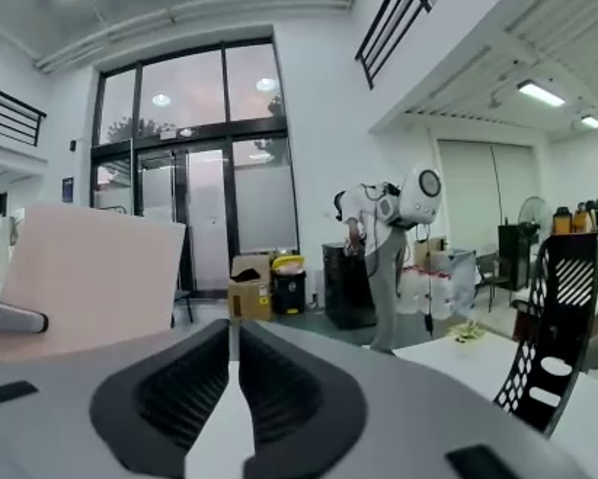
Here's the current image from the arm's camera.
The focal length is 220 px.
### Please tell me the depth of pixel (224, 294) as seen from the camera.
about 3.16 m

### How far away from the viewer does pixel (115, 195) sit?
about 2.77 m

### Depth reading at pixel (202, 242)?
about 3.09 m

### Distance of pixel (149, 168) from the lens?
about 2.84 m

